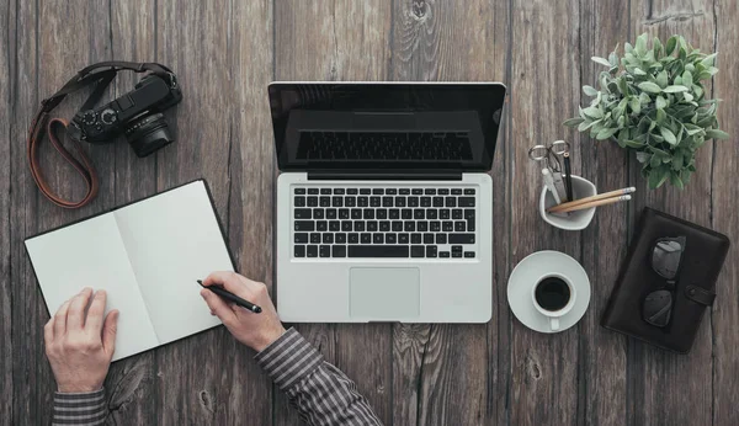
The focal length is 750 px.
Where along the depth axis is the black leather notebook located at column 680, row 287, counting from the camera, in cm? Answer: approximately 109.6 centimeters
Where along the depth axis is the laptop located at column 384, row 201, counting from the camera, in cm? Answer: approximately 109.8 centimeters
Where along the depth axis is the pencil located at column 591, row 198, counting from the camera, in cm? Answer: approximately 102.8 centimeters
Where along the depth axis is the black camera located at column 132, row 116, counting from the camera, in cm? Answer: approximately 108.9 centimeters
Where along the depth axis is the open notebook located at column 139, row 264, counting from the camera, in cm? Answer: approximately 111.1 centimeters
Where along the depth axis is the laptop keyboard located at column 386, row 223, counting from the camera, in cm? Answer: approximately 109.8 centimeters
